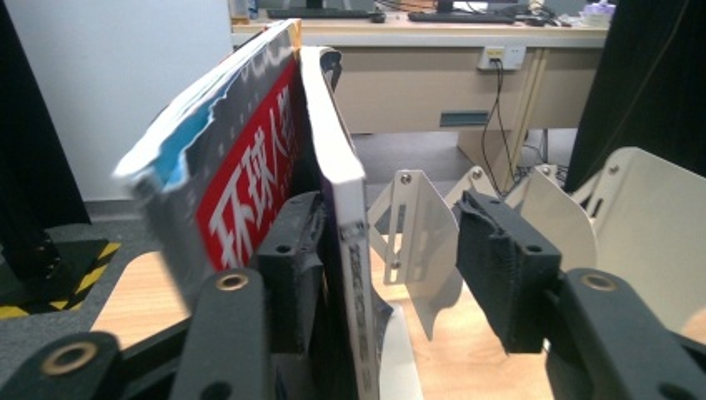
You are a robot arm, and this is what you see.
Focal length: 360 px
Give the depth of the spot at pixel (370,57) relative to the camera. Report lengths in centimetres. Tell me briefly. Somewhere near 137 cm.
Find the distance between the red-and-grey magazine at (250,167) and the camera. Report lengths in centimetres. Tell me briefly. Looks like 12 cm.
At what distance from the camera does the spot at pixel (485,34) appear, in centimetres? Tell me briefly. Maybe 138 cm.
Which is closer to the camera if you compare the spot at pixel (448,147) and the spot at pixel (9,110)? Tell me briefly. Should be the spot at pixel (9,110).
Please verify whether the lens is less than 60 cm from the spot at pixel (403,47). no
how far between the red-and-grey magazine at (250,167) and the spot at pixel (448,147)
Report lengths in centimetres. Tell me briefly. About 215 cm apart.
